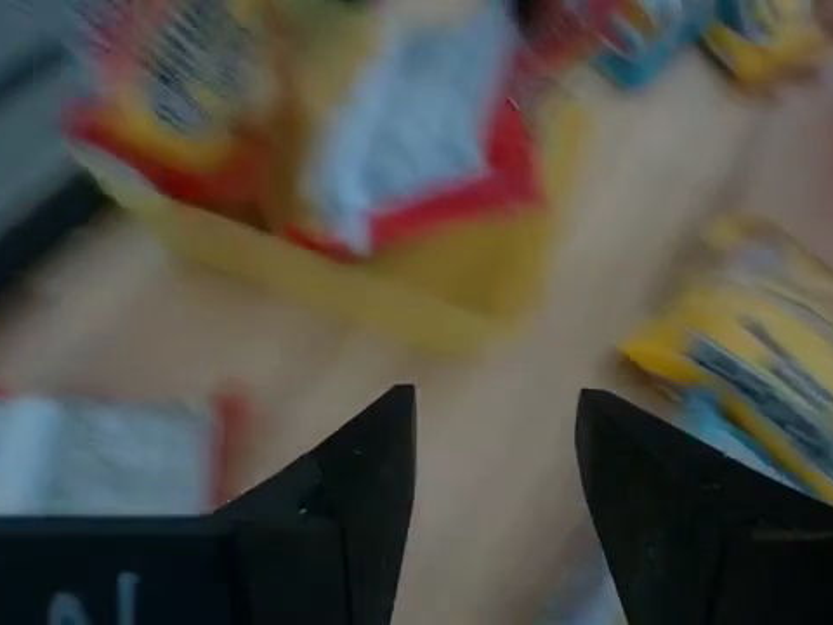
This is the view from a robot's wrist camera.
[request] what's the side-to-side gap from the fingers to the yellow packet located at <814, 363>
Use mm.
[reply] right 153
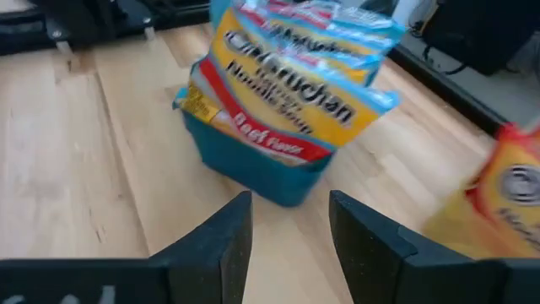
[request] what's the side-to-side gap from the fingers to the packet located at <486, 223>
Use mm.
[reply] right 136
